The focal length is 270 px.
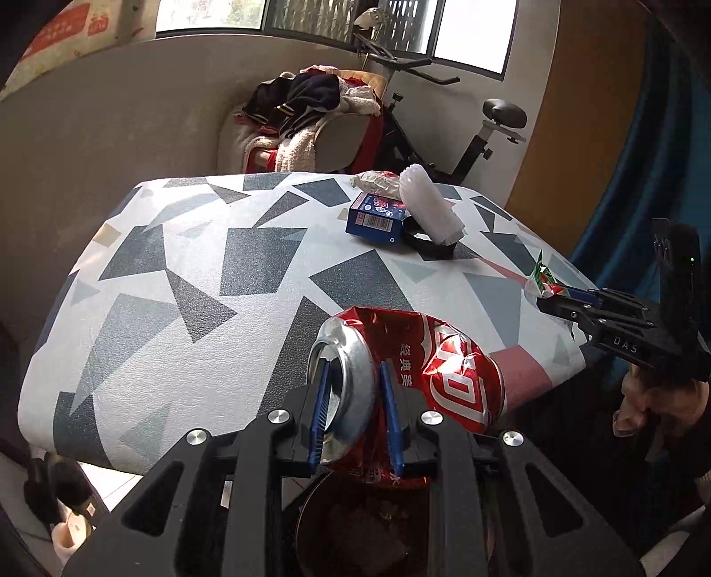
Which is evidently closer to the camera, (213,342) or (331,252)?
(213,342)

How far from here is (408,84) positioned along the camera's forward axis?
1.21 meters

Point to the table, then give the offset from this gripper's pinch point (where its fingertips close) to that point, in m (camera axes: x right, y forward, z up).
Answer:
(186, 283), offset (-0.191, 0.142, 0.048)

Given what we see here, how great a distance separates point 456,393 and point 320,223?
1.143 ft

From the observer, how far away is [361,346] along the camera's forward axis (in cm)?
11.1

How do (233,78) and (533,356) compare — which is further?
(233,78)

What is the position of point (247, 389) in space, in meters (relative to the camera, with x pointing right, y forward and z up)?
(-0.085, 0.200, -0.076)

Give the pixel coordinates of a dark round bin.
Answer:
(355, 527)

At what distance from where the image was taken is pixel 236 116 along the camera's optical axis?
88.9 centimetres

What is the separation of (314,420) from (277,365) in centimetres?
15.3

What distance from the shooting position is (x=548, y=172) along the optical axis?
613 mm

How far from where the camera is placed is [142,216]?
361 mm

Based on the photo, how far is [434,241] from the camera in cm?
38.6

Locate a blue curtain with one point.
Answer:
(666,155)

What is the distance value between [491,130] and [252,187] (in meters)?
1.02

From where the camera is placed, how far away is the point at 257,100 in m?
0.85

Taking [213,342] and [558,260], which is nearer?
[213,342]

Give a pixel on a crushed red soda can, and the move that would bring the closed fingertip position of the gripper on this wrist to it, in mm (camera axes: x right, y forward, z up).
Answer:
(417, 377), offset (34, 5, -8)

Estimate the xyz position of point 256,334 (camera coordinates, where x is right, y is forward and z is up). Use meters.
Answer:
(-0.090, 0.242, -0.037)

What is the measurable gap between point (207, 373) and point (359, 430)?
16.5 centimetres

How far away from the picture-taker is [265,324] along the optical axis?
0.25m
